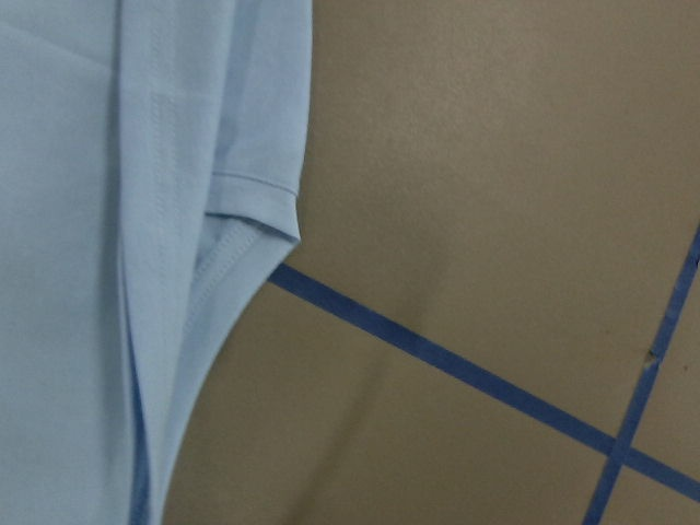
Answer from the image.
Question: Give the depth of the spot at (529,321) relative to the camera. (Unit: millimeters)
Answer: Estimated at 260 millimeters.

Question: In three-dimensional space, how far apart are the spot at (544,223) and the spot at (462,82) (millimeters)?
Answer: Estimated: 84 millimeters.

Question: Tell me the distance from the camera to the spot at (462,82). (Unit: millimeters)
Answer: About 253 millimeters from the camera.

Question: Guess how far the spot at (481,334) is from the lens. (Unit: millimeters)
Answer: Around 252 millimeters.

